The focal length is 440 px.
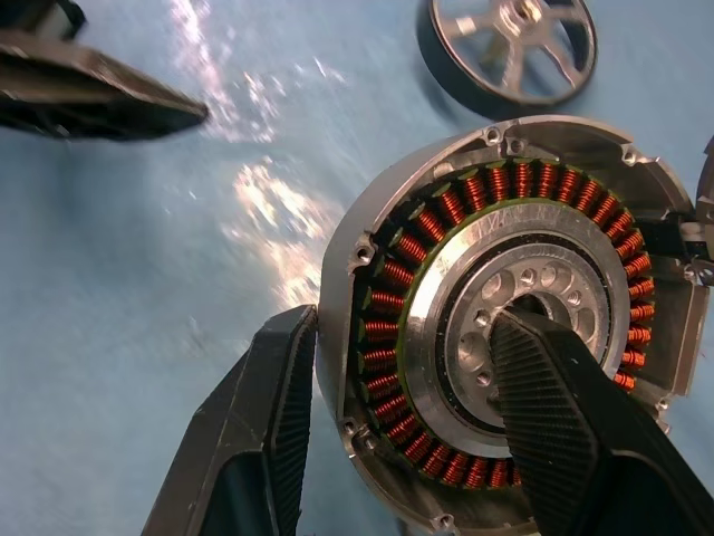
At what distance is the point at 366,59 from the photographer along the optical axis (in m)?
0.230

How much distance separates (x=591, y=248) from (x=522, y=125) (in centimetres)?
3.3

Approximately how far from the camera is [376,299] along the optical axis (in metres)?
0.094

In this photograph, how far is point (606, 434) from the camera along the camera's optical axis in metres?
0.061

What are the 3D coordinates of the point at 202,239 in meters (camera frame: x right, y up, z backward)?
(-0.063, 0.012, -0.184)

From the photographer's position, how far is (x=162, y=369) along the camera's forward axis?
0.162m

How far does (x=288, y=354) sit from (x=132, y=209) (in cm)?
14.7

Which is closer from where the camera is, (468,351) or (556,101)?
(468,351)

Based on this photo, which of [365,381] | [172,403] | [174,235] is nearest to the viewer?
[365,381]

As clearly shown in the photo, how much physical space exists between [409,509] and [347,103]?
18.3 cm

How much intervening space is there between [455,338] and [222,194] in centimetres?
13.6

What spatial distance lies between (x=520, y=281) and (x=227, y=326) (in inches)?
4.47

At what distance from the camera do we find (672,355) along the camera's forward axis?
113 millimetres

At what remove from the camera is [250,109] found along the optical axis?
215 millimetres

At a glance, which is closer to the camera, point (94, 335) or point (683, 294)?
point (683, 294)

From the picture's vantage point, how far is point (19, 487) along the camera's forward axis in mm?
145

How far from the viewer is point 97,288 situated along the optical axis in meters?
0.174

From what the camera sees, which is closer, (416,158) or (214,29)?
(416,158)

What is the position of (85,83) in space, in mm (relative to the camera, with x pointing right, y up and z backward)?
(-80, 56, -131)

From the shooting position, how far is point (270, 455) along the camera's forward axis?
0.200 ft

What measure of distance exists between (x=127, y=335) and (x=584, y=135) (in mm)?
165

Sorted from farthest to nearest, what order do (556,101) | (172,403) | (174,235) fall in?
(556,101) → (174,235) → (172,403)

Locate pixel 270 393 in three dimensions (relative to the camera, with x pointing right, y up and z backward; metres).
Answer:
(-0.012, -0.019, -0.068)
